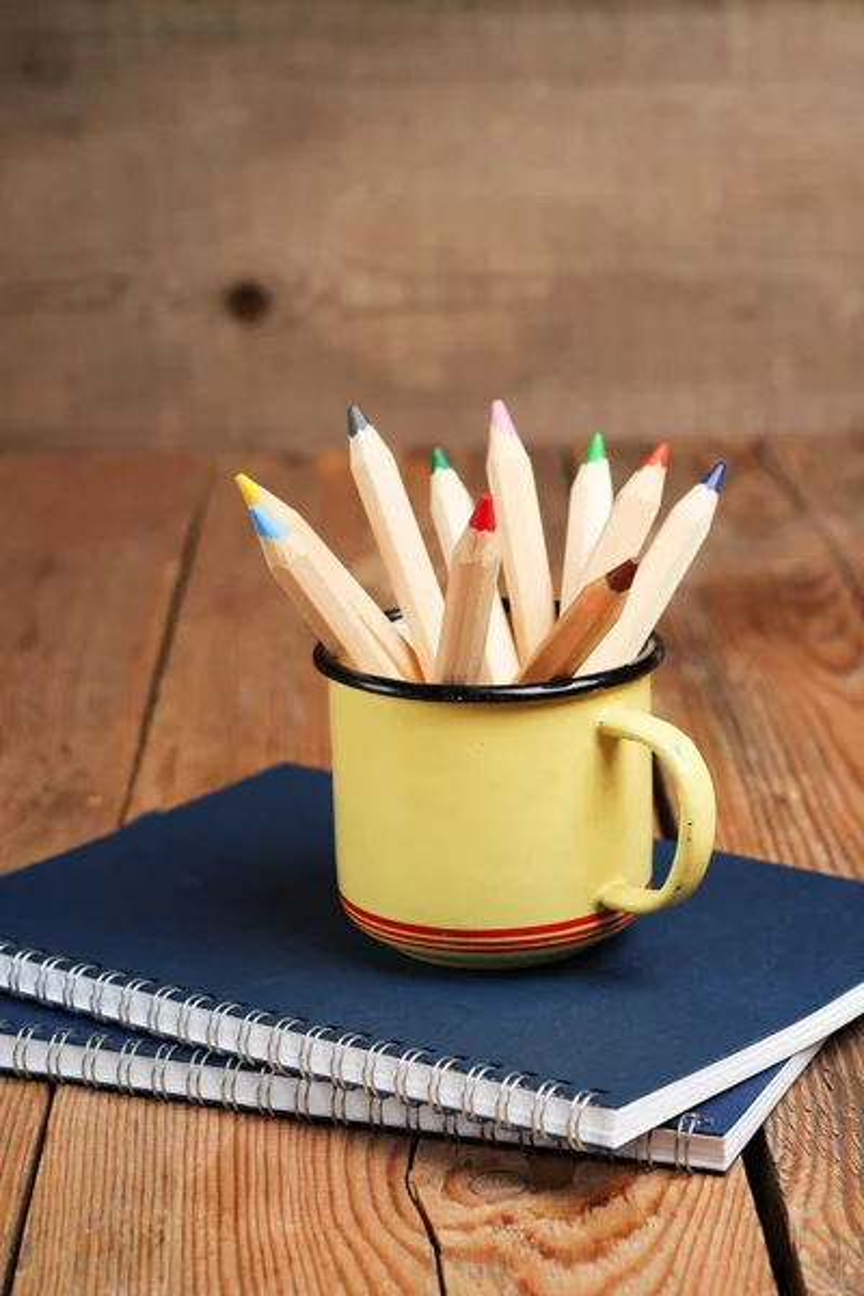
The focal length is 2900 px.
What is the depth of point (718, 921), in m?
0.74
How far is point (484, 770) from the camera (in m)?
0.70
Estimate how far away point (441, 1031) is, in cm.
67.4
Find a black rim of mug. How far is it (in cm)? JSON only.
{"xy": [491, 690], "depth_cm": 69.2}
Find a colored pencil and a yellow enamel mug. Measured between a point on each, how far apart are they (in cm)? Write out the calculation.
Colored pencil: at (396, 536), depth ≈ 72.7 cm
Yellow enamel mug: at (506, 813), depth ≈ 69.9 cm
Gap across the image ≈ 7.3 cm
Depth gap = 72.7 − 69.9 = 2.8 cm
Distance = √(gap across the image² + depth gap²) = √(7.3² + 2.8²) = 7.8 cm
